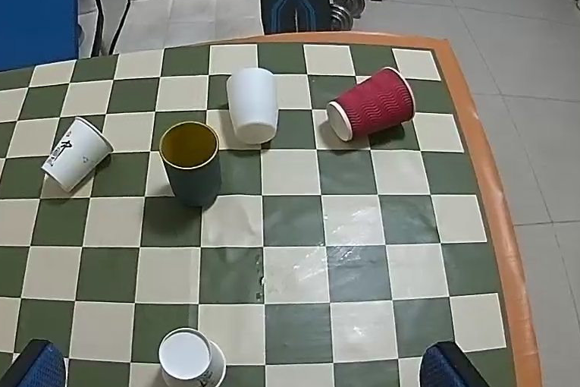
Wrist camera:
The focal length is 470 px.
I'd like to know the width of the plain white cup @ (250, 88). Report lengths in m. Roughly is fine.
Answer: 0.07 m
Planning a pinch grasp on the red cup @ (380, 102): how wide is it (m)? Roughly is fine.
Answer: 0.08 m
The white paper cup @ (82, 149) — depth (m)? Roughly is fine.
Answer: 0.68 m
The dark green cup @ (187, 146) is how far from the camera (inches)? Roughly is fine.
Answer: 25 in
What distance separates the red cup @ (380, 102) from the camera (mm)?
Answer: 696 mm
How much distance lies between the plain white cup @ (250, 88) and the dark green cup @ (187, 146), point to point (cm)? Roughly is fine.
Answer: 15 cm
